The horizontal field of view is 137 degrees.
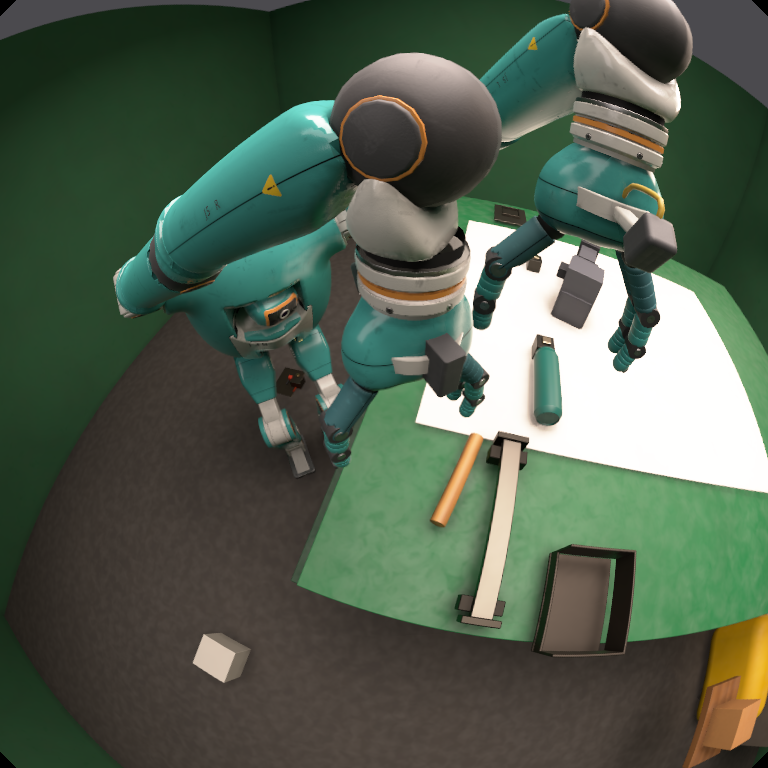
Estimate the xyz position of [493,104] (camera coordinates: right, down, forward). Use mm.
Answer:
(42, -108, 86)

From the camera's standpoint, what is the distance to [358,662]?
33.00 inches

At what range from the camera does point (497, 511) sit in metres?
0.447

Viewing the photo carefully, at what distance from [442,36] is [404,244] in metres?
3.150

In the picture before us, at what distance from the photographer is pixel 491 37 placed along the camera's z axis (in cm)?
137.3

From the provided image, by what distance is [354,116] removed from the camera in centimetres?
8.2

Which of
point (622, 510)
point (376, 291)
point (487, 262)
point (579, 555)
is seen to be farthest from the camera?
point (622, 510)

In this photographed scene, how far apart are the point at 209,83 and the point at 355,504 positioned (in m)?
3.008

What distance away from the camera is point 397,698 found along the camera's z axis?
74.3 centimetres

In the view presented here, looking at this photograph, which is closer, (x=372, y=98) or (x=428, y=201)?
(x=372, y=98)

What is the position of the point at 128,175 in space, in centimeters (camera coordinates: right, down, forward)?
(-162.8, -132.8, 126.6)

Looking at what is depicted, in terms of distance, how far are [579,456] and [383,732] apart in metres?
1.162

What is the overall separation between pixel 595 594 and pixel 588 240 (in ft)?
1.761

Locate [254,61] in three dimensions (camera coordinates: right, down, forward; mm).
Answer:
(-1176, -2928, 1671)

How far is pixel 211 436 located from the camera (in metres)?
1.434

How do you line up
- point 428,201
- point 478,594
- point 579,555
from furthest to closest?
point 579,555 → point 478,594 → point 428,201

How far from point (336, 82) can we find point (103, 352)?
117.54 inches

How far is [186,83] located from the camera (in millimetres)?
1259

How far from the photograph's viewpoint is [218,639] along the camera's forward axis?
78.4 cm

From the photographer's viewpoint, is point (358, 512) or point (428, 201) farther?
point (358, 512)

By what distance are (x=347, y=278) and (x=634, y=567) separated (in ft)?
7.388

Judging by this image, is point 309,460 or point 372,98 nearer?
point 372,98

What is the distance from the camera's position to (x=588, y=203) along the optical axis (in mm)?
133
